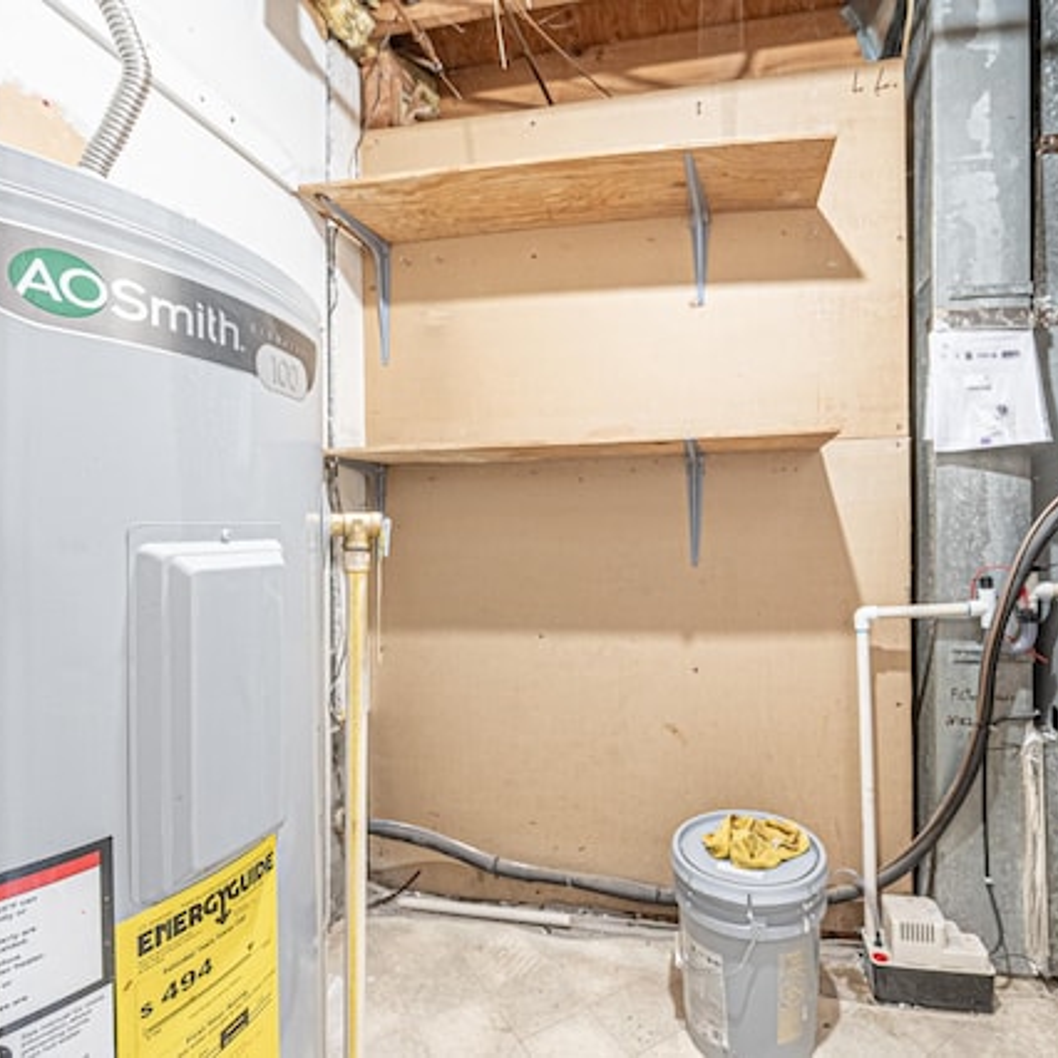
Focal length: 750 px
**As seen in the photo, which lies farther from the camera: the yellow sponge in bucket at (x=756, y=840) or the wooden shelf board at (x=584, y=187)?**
When the yellow sponge in bucket at (x=756, y=840) and the wooden shelf board at (x=584, y=187) are compared by camera distance, the farther is the wooden shelf board.

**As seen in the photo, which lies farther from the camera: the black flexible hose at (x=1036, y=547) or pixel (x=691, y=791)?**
When the black flexible hose at (x=1036, y=547) and pixel (x=691, y=791) are compared by camera distance, the farther is pixel (x=691, y=791).

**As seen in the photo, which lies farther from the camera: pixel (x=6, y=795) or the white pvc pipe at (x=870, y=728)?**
When pixel (x=6, y=795) and the white pvc pipe at (x=870, y=728) are compared by camera distance, the farther is the white pvc pipe at (x=870, y=728).

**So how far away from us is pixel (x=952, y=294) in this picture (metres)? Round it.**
In this image, the depth of pixel (x=952, y=294) is roughly 1.51 m.

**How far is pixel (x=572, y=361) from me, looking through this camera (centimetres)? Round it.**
From the lens, pixel (x=572, y=361) is about 174 cm away.

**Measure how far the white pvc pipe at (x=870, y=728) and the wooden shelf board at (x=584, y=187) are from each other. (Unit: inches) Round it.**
distance from the white pvc pipe at (x=870, y=728) to the wooden shelf board at (x=584, y=187) is roughly 50 in

